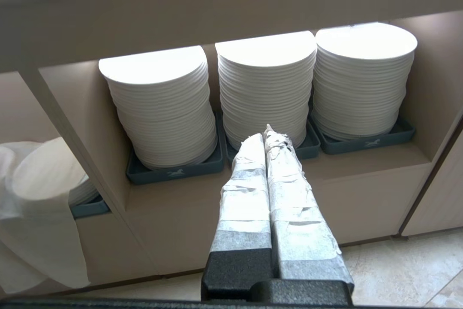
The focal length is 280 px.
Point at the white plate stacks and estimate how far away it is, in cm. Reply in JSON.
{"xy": [266, 85], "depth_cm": 60.4}
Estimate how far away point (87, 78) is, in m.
0.575
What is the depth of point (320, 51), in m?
0.659
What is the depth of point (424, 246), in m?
0.955
